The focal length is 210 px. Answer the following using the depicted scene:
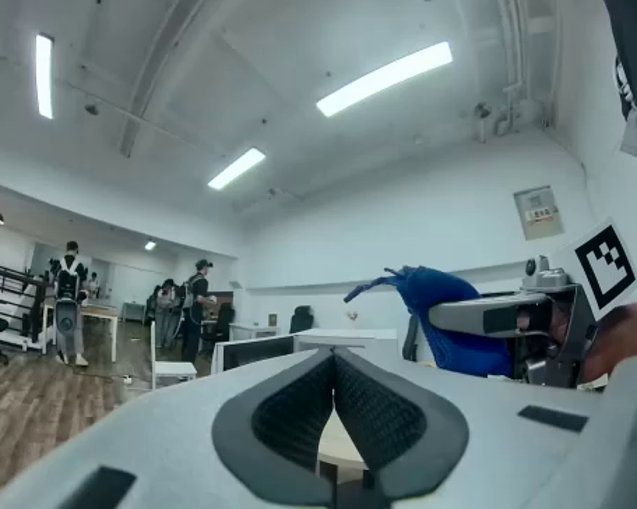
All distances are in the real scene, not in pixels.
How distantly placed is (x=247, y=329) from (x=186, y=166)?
10.007ft

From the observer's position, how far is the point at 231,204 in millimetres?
4312

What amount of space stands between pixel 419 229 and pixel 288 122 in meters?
2.139

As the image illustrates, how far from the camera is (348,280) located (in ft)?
9.267

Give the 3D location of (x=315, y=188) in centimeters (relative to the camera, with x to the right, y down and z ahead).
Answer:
(-6.0, -109.1, 339.7)

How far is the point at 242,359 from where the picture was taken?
643 mm

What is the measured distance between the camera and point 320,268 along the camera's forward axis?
3.166 metres

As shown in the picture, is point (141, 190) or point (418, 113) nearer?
point (418, 113)

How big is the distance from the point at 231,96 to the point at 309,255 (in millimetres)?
2480

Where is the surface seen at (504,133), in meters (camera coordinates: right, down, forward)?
(2.232, -1.434, 1.784)

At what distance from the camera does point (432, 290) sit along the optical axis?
0.171 m

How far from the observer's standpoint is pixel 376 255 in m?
2.629

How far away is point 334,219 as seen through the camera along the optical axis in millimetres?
3159

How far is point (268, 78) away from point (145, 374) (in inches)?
157.58

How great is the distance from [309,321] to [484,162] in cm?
313.6

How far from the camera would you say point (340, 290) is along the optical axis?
2.945 metres

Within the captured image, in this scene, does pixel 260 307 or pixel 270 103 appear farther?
pixel 260 307

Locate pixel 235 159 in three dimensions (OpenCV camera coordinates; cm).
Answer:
(-105.2, -118.9, 241.5)

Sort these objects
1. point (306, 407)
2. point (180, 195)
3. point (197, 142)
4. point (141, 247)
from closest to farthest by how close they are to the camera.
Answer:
point (306, 407) → point (197, 142) → point (180, 195) → point (141, 247)

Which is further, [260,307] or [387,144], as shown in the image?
[260,307]

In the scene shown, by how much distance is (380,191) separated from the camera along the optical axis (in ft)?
9.034

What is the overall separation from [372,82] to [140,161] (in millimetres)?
3834

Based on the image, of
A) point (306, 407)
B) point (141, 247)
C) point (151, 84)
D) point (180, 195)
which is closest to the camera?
point (306, 407)
